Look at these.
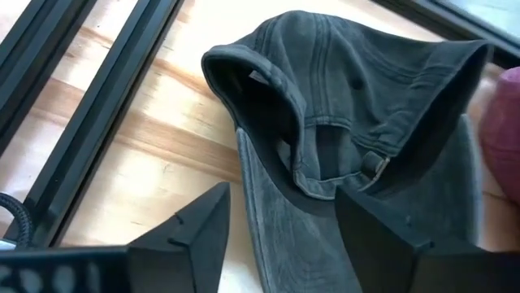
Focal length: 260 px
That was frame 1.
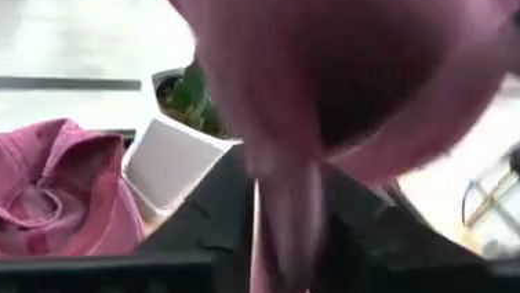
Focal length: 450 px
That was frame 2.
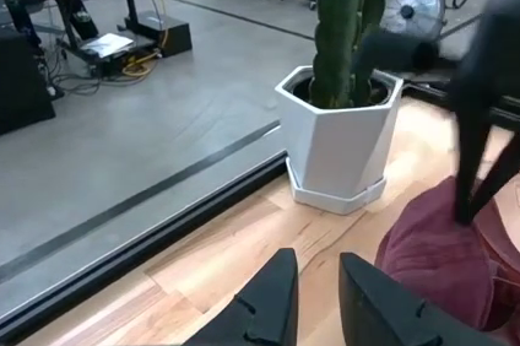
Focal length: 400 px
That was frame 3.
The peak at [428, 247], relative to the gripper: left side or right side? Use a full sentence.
Aligning the TCP with the peak at [428, 247] requires a shift to the right.

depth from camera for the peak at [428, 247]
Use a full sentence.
Along the camera's viewing axis, the peak at [428, 247] is 0.282 m out.

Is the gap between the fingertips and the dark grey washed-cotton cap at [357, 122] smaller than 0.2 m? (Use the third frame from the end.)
Yep.

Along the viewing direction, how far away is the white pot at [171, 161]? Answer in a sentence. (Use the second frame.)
The distance from the camera to the white pot at [171, 161] comes out to 0.453 m.

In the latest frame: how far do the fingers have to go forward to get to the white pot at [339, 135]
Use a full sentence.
The forward distance from the fingertips along the tool axis to the white pot at [339, 135] is 0.324 m.

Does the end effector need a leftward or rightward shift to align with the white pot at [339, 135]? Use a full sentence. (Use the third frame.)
Relative to my fingers, the white pot at [339, 135] is on my right.

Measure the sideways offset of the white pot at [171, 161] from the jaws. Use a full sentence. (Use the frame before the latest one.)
The side offset from the fingertips to the white pot at [171, 161] works out to 0.077 m left.

